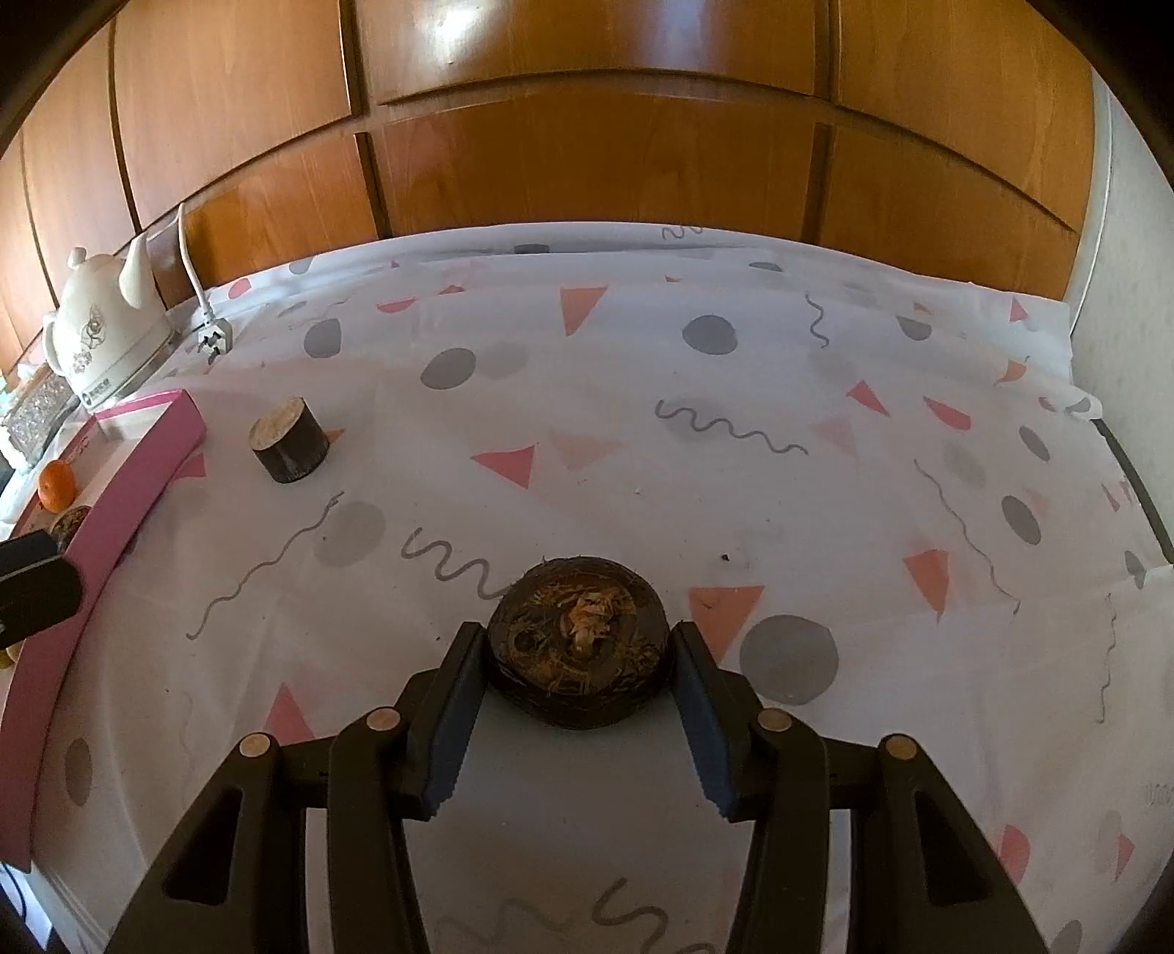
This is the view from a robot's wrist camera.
In a nearest-first ordering of the cut dark cylinder at [287, 439] and the dark round fruit at [580, 630] by distance from the camera, would placing the dark round fruit at [580, 630] first be correct or wrong?
A) correct B) wrong
A)
Does moving the cut dark cylinder at [287, 439] leftward, as the camera sees it, eat into the gap between it and the dark round fruit at [580, 630]?
A) no B) yes
A)
Starting a slow downward pan at the top of the picture, which would a viewer see before the other: the cut dark cylinder at [287, 439] or the dark round fruit at [580, 630]?
A) the cut dark cylinder B) the dark round fruit
A)
Suppose we store range-from-camera for the dark round fruit at [580, 630] and the cut dark cylinder at [287, 439]. Which gets the minimum of the two ranges, the dark round fruit at [580, 630] or the cut dark cylinder at [287, 439]?
A) the cut dark cylinder B) the dark round fruit
B)
Which way must the camera pan, right or left, for the cut dark cylinder at [287, 439] to arrive at the middle of the frame?
A) left B) right
A)
